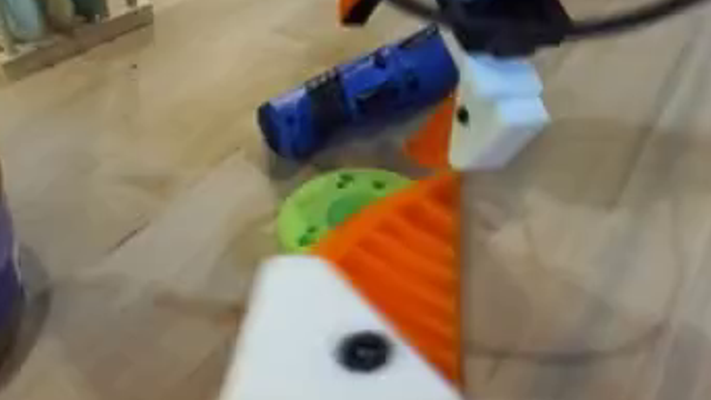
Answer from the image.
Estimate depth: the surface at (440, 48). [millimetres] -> Close to 507 mm.
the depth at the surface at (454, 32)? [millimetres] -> 365 mm from the camera.
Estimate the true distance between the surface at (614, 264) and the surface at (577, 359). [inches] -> Around 2.9 in, point to point.
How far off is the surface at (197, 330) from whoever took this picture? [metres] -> I'd estimate 0.377 m.
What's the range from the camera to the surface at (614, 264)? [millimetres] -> Roughly 406 mm.
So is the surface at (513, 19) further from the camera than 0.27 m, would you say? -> Yes
